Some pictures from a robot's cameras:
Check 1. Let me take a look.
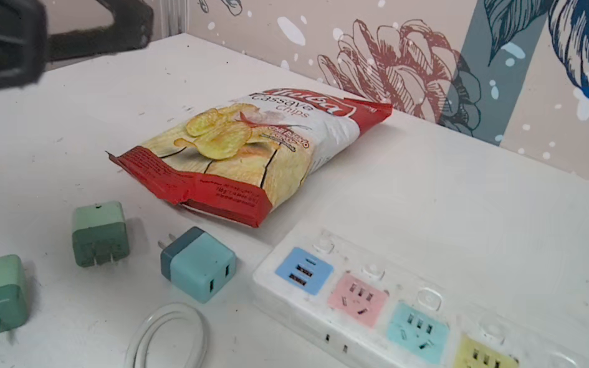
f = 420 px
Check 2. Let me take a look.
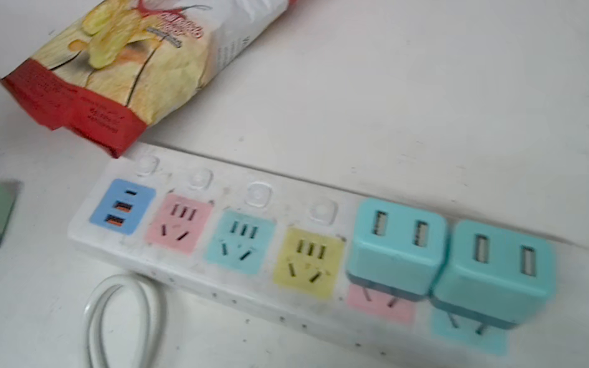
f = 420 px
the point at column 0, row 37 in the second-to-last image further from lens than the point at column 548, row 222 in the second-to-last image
Nope
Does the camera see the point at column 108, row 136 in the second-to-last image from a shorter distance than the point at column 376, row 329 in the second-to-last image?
Nope
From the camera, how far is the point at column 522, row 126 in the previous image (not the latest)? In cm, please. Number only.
58.8
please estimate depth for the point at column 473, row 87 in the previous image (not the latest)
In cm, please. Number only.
60.3
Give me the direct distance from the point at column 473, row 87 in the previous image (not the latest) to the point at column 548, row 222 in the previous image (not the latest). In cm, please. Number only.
22.4
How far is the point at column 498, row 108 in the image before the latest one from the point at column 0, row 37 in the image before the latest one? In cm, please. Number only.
62.3
